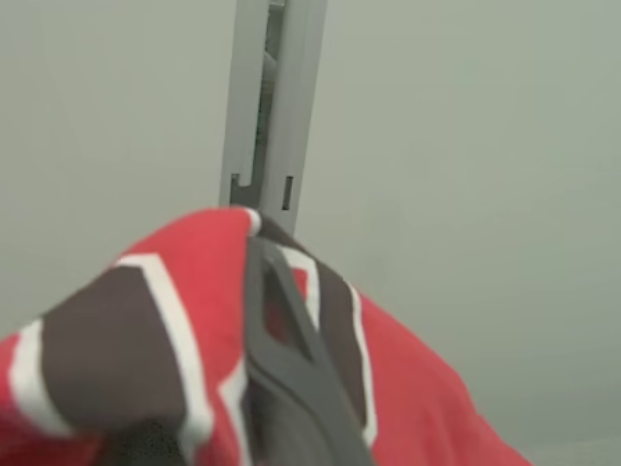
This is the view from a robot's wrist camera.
[request] How far away does the point at <84, 127> sit from the point where this was shot, in inches? Answer in a sentence.
[reply] The estimated depth of the point at <84, 127> from the camera is 23.0 inches.
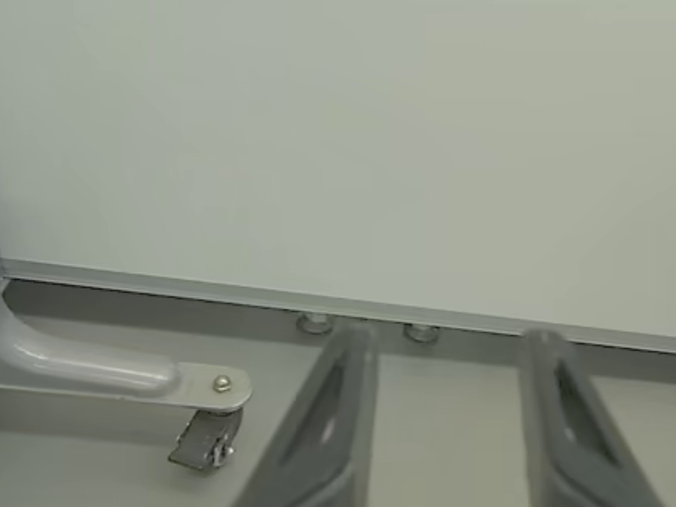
[request] How far away does the point at <227, 134> sit from the point where this was shot, in inches? Answer in a sentence.
[reply] The estimated depth of the point at <227, 134> from the camera is 25.3 inches.
